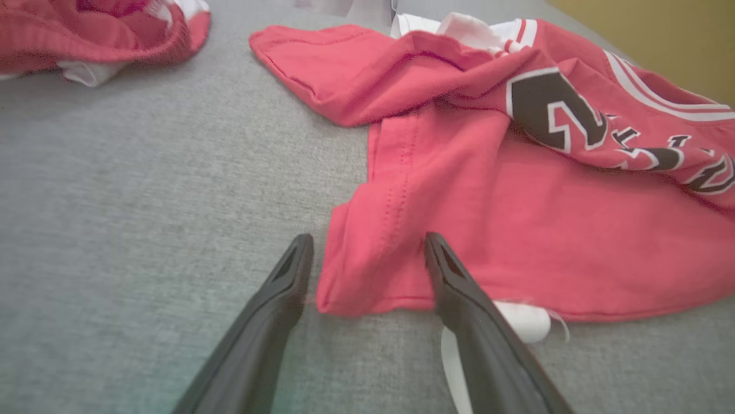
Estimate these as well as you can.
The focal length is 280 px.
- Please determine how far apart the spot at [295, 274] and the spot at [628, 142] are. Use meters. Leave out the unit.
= 0.24
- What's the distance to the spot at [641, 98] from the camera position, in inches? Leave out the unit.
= 9
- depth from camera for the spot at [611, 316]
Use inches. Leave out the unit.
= 4
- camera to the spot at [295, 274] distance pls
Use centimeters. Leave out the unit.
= 8
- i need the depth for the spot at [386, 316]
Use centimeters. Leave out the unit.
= 10
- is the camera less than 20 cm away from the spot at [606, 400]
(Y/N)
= Y
